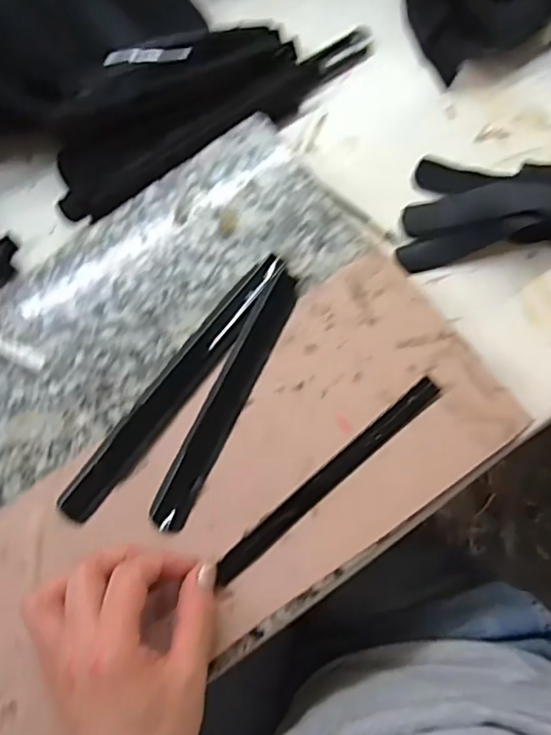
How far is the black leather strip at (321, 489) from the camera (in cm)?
35.3
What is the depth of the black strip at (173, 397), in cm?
37.1
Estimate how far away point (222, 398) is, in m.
0.360
